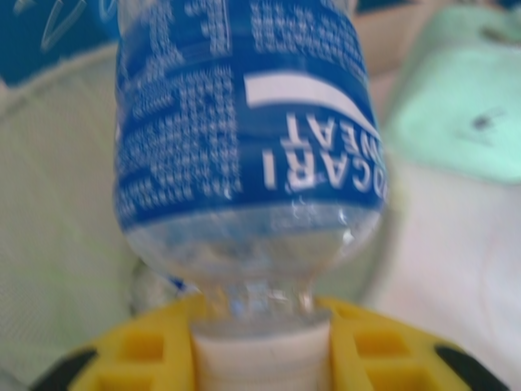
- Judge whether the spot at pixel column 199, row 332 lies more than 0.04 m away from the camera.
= yep
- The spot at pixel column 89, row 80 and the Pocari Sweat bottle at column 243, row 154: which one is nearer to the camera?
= Pocari Sweat bottle at column 243, row 154
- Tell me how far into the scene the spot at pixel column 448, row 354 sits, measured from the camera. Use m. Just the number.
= 0.06
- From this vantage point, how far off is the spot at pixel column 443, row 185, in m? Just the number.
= 0.54
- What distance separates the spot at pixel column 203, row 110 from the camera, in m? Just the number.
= 0.06
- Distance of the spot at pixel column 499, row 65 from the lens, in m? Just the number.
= 0.38
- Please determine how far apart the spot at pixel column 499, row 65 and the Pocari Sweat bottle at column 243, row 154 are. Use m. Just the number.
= 0.45
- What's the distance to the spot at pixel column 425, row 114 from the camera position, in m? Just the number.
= 0.46
